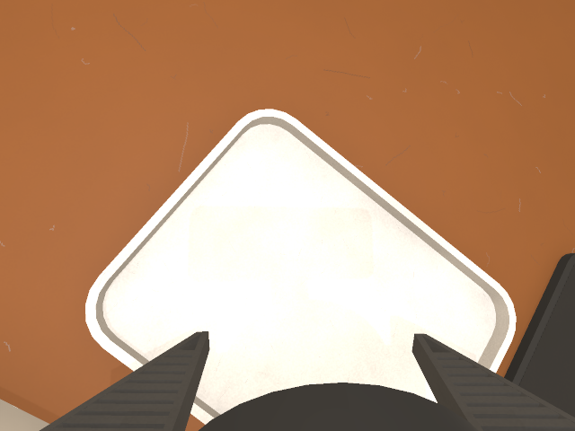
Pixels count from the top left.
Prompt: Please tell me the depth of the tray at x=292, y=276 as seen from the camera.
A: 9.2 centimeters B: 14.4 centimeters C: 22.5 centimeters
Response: B: 14.4 centimeters

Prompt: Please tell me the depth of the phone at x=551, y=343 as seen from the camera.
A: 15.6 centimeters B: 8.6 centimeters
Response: A: 15.6 centimeters

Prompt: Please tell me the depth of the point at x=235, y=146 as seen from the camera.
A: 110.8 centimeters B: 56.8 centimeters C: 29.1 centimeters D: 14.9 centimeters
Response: D: 14.9 centimeters

